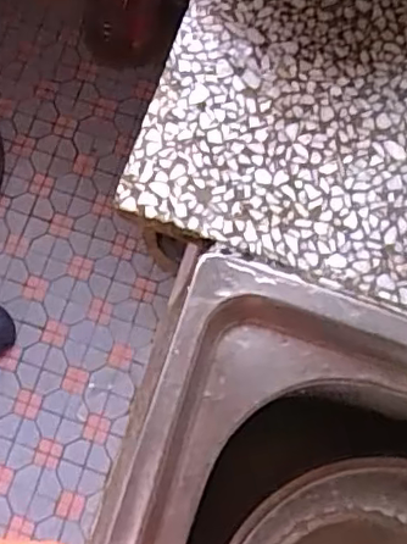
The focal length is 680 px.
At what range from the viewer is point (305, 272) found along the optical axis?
40.3cm

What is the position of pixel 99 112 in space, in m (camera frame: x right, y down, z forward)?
(-0.194, -0.295, 1.228)

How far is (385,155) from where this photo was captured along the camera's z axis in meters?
0.418

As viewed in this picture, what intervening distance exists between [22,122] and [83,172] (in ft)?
0.501

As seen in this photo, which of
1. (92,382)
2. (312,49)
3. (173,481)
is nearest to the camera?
(173,481)

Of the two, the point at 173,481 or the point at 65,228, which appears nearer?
the point at 173,481

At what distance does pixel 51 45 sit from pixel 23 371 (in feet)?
1.925

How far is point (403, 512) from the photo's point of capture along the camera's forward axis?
1.799 ft

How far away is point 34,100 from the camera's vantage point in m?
1.230

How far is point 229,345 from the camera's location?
40.0 centimetres

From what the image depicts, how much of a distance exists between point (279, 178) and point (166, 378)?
13.6cm

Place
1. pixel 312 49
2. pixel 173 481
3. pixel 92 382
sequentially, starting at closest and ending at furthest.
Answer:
pixel 173 481 → pixel 312 49 → pixel 92 382

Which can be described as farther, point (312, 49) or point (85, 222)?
point (85, 222)

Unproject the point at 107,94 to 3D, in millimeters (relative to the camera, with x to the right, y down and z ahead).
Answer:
(-179, -331, 1230)

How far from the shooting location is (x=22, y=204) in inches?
47.47

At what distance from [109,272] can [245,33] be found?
2.630 ft

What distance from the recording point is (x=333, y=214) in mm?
411

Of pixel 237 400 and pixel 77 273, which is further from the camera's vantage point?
pixel 77 273

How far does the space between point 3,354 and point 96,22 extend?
607 millimetres

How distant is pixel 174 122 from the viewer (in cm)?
41.3

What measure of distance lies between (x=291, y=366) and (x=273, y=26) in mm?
214

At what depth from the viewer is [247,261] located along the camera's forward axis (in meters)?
0.397

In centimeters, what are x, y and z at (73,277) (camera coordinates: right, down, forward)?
(-22.7, 0.8, 118.8)
